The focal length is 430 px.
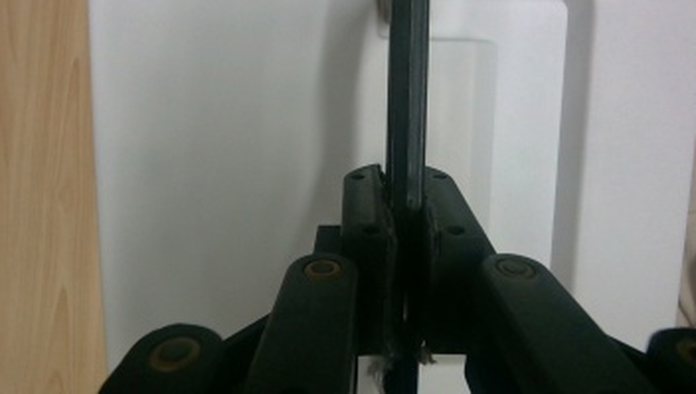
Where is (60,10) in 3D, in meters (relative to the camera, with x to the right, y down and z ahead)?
(-0.209, -0.135, 0.307)

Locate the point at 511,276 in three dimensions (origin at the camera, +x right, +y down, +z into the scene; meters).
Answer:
(0.027, 0.013, 0.071)

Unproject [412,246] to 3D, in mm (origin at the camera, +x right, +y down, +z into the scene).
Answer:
(13, 10, 89)

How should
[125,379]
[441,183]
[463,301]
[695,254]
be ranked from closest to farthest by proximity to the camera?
[125,379]
[463,301]
[441,183]
[695,254]

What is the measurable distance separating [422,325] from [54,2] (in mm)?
358

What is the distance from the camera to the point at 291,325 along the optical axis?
61mm

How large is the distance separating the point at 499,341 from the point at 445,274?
17mm

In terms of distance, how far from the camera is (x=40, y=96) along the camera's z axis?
31.6cm

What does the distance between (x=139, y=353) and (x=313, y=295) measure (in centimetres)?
2.5

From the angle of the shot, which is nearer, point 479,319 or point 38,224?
point 479,319

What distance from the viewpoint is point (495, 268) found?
7.3cm

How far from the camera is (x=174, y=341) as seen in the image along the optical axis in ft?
0.199

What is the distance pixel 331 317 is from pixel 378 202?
0.034 m

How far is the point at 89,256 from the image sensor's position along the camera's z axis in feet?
1.090

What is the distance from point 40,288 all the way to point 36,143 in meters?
0.114

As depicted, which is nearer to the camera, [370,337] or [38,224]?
[370,337]

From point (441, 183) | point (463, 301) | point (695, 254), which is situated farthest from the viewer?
point (695, 254)

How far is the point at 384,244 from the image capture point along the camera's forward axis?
0.078 meters

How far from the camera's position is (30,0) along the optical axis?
12.08 inches

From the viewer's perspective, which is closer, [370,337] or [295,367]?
[295,367]

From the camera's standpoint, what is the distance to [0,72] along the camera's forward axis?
1.035 ft

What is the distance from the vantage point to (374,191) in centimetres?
9.7

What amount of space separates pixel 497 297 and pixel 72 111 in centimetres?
34.8
